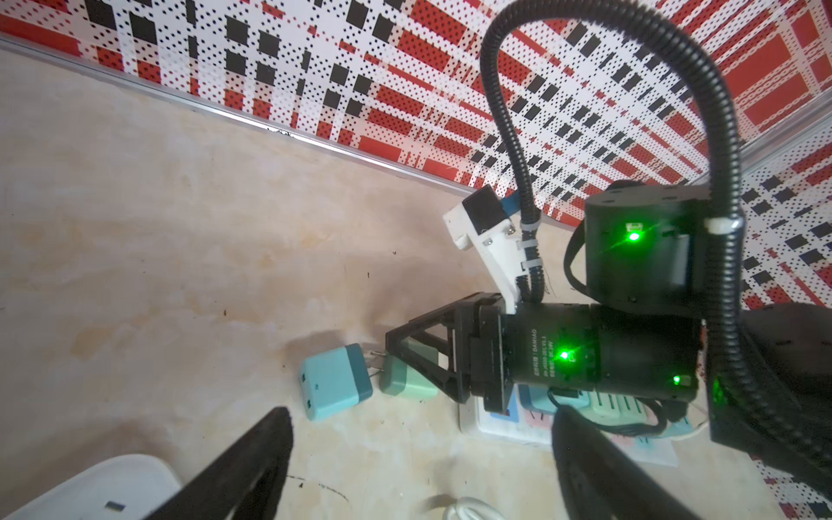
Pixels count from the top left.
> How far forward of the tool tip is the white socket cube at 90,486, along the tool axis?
It's 1.7 centimeters.
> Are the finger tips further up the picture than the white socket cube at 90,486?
Yes.
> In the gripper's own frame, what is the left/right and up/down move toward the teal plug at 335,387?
In the gripper's own frame, pointing the fingers straight at the teal plug at 335,387 calls for a shift of 6.2 centimeters to the left and 8.7 centimeters down.
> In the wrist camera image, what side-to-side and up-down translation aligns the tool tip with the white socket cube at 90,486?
The move is 15.3 centimeters to the left and 6.2 centimeters down.
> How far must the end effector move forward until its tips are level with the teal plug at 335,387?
Estimated 9.0 centimeters.
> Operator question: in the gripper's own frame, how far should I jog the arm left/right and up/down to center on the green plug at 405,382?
Aligning the claw with the green plug at 405,382 in the gripper's frame takes 1.2 centimeters to the left and 10.7 centimeters down.
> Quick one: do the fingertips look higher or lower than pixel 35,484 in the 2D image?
The fingertips are higher in the 2D image.
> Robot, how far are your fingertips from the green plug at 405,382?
Something like 15.4 centimeters.
